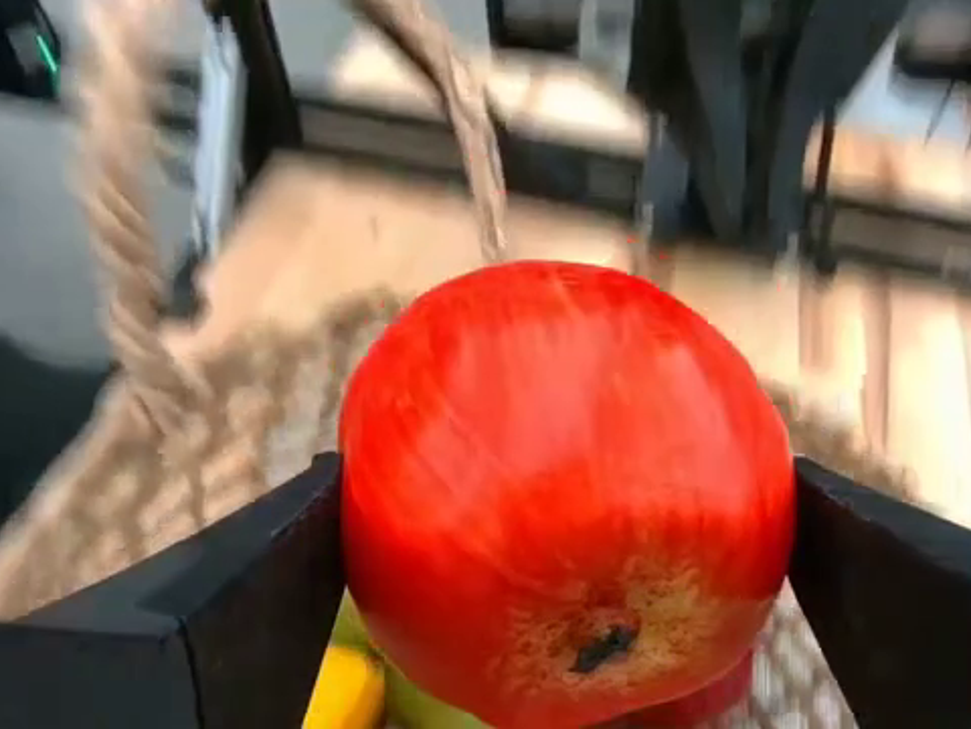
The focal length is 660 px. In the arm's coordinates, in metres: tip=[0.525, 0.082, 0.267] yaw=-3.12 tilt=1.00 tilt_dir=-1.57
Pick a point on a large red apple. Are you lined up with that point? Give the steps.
Large red apple: pixel (563, 487)
Going straight down, the gripper lands at: (575, 481)
Gap right in the picture ~ -0.005 m
Gap up in the picture ~ -0.015 m
Picture right, in the arm's axes = (cos(yaw), sin(yaw)) = (cos(-3.12), sin(-3.12)) = (-1.000, -0.022)
Picture up, in the arm's axes = (-sin(yaw), cos(yaw)) = (0.022, -1.000)
Move = gap right * picture right + gap up * picture up = -0.005 * (-1.000, -0.022) + (-0.015) * (0.022, -1.000) = (0.005, 0.015) m
New position = tip + move = (0.525, 0.082) + (0.005, 0.015) = (0.530, 0.097) m
Length of the move = sqrt(0.005**2 + 0.015**2) = 0.016 m
Lined up (within 0.02 m)? 0.016 < 0.02, so yes
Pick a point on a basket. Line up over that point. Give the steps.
Basket: pixel (454, 102)
Going straight down, the gripper lands at: (575, 481)
Gap right in the picture ~ -0.028 m
Gap up in the picture ~ 0.126 m
Picture right, in the arm's axes = (cos(yaw), sin(yaw)) = (cos(-3.12), sin(-3.12)) = (-1.000, -0.022)
Picture up, in the arm's axes = (-sin(yaw), cos(yaw)) = (0.022, -1.000)
Move = gap right * picture right + gap up * picture up = -0.028 * (-1.000, -0.022) + 0.126 * (0.022, -1.000) = (0.031, -0.125) m
New position = tip + move = (0.525, 0.082) + (0.031, -0.125) = (0.556, -0.043) m
Length of the move = sqrt(0.031**2 + (-0.125)**2) = 0.129 m
Lined up before the move (within 0.02 m)? 0.129 >= 0.02, so no
